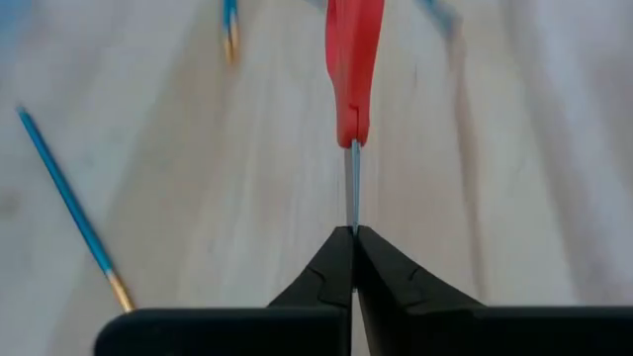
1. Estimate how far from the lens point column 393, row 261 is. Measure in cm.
7.8 centimeters
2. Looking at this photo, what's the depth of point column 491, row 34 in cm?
24.1 centimeters
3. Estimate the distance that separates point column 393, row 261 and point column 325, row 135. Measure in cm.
12.5 centimeters
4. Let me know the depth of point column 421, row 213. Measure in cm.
17.0 centimeters
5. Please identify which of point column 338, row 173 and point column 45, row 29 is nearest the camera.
point column 338, row 173
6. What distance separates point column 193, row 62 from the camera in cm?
22.0 centimeters
